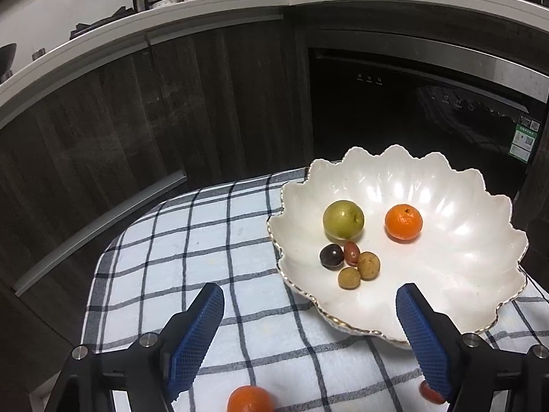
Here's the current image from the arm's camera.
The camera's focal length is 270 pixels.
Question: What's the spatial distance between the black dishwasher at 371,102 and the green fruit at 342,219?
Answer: Approx. 41.5 cm

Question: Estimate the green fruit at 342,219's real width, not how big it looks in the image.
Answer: Approx. 4.8 cm

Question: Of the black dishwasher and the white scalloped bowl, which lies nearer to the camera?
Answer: The white scalloped bowl

